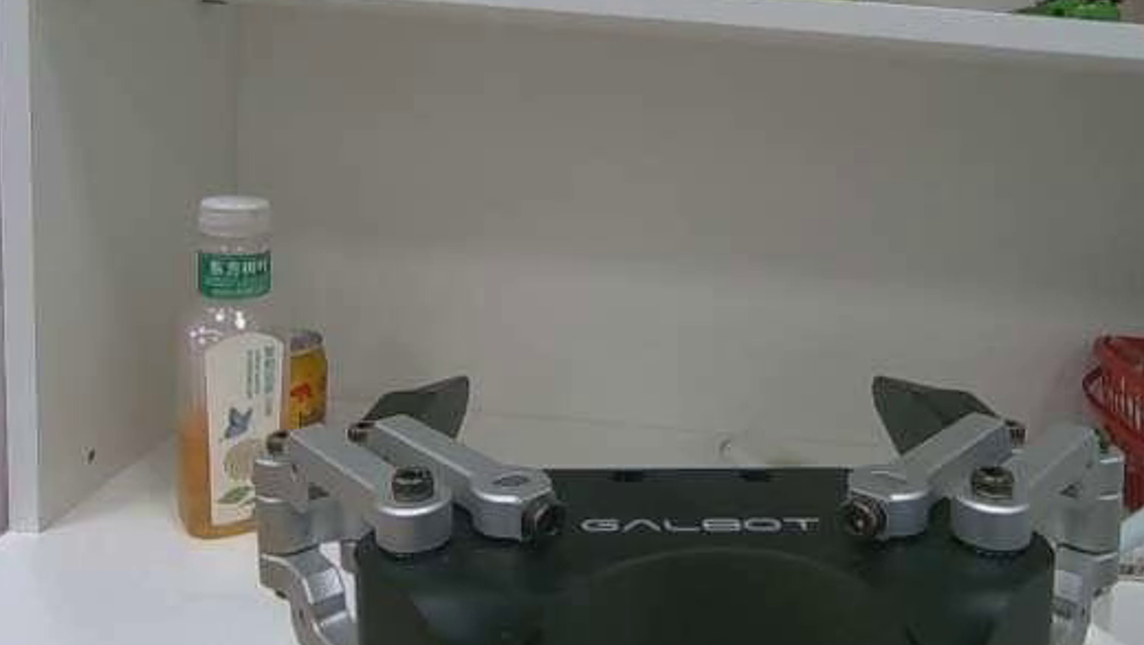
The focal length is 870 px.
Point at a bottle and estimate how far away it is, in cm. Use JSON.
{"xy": [232, 379], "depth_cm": 50.5}
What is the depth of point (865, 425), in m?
0.731
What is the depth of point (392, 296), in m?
0.728
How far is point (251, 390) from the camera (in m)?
0.513
